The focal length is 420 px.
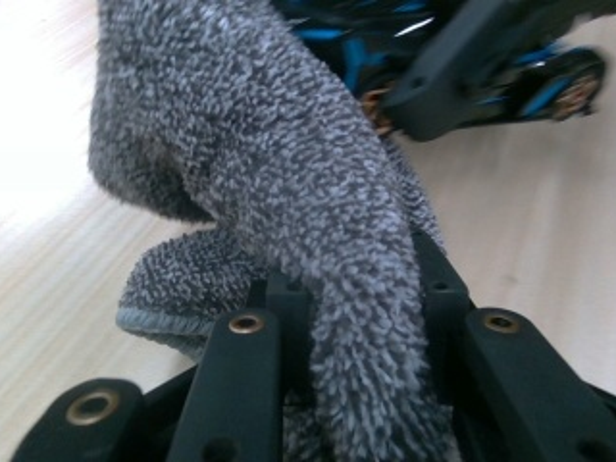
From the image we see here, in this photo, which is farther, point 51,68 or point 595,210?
point 51,68

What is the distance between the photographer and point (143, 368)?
14.5cm

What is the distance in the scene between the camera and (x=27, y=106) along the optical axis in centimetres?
21.6

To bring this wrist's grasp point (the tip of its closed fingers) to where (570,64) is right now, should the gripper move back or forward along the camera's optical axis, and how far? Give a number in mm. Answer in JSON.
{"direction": "forward", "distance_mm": 30}

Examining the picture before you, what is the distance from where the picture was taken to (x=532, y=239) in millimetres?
182

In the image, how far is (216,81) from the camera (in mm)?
80

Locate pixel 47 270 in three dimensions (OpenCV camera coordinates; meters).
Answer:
(-0.104, 0.016, 0.165)

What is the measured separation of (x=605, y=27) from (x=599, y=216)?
0.175 meters

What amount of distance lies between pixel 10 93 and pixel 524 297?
0.889ft

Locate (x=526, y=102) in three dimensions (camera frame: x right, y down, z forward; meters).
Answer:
(0.077, -0.045, 0.146)

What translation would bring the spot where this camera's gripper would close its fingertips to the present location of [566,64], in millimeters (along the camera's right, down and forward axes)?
(79, -65, 29)

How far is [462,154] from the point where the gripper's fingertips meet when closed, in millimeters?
126

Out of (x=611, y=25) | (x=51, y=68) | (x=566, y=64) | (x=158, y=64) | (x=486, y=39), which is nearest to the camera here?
(x=158, y=64)

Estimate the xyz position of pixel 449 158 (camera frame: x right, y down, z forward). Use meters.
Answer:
(0.070, -0.036, 0.207)

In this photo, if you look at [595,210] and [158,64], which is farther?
[595,210]

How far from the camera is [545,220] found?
0.616 feet

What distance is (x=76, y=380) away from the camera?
0.143m

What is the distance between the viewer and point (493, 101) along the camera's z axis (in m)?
0.145

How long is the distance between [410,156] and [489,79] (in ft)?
0.319

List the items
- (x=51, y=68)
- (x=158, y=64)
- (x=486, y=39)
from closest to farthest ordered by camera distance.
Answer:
(x=158, y=64) < (x=486, y=39) < (x=51, y=68)

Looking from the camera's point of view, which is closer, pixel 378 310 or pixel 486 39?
pixel 378 310

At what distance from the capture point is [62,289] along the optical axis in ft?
0.528

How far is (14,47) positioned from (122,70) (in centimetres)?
22.1

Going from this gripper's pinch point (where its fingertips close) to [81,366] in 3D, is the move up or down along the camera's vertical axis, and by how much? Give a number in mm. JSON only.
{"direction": "down", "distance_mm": 40}

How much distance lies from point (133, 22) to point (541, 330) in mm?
166

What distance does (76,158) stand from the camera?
0.198 meters

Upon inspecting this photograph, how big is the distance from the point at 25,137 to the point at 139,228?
8.5 cm
